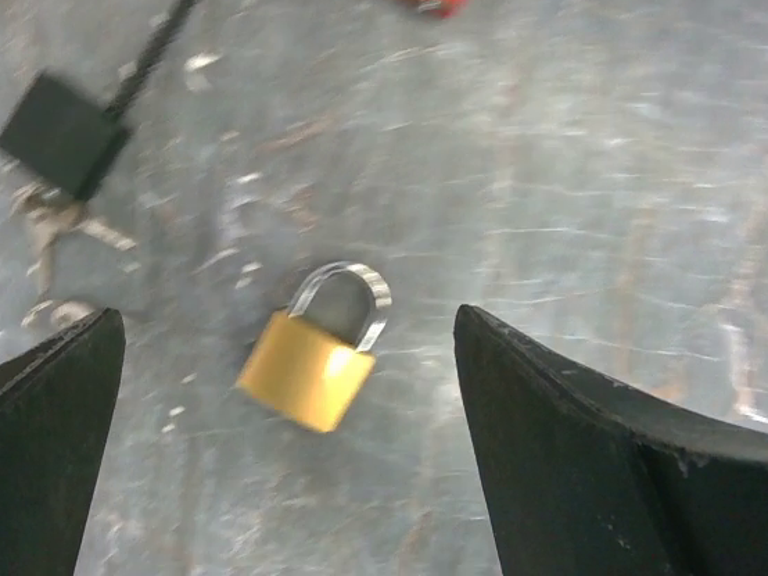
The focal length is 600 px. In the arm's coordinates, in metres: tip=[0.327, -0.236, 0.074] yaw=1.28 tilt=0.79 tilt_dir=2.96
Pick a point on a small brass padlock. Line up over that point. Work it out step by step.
Small brass padlock: pixel (304, 374)
Spot straight below the gripper: (306, 281)
Offset right in the image ≈ 0.000 m
Offset up in the image ≈ -0.029 m
Image right, in the arm's axes = (cos(yaw), sin(yaw)) = (cos(1.28), sin(1.28)) = (0.287, 0.958)
Image up, in the arm's axes = (-sin(yaw), cos(yaw)) = (-0.958, 0.287)
Move = offset right × image right + offset up × image up = 0.000 × (0.287, 0.958) + (-0.029) × (-0.958, 0.287) = (0.028, -0.008) m
New position = tip + move = (0.327, -0.236) + (0.028, -0.008) = (0.355, -0.244) m
Distance to move = √(0.028² + (-0.008)²) = 0.029 m
Already lined up (within 0.02 m)? 0.029 ≥ 0.02, so no
